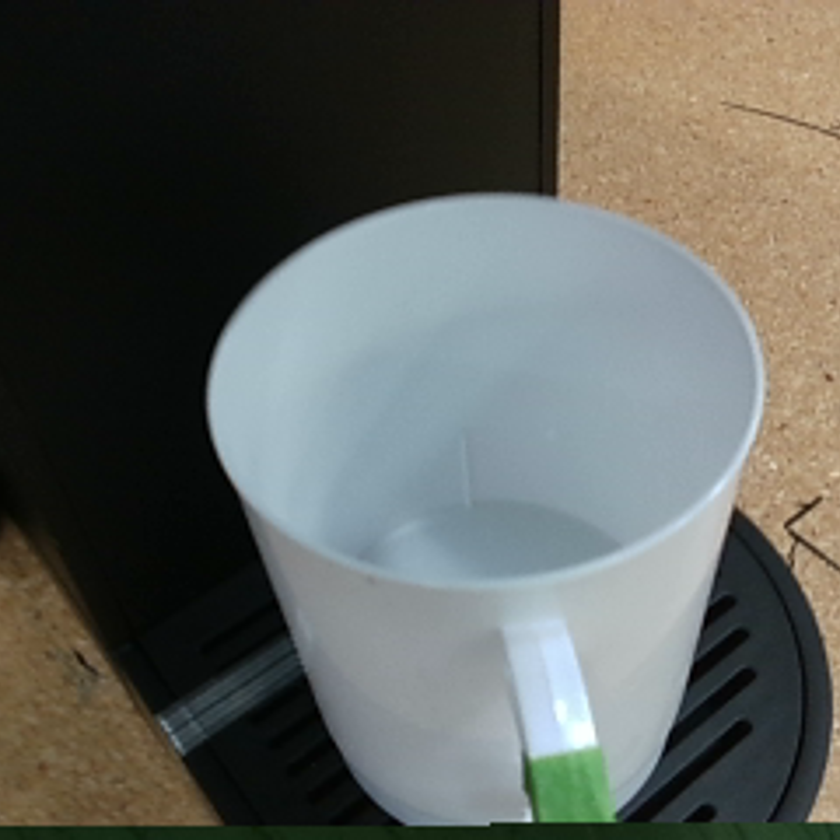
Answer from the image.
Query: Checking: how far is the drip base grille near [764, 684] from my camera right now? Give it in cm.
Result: 19.6 cm
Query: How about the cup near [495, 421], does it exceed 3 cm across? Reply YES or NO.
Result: YES
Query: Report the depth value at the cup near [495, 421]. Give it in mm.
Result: 198 mm
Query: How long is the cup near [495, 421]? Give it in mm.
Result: 102 mm
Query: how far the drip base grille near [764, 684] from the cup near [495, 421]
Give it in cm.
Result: 6.8 cm
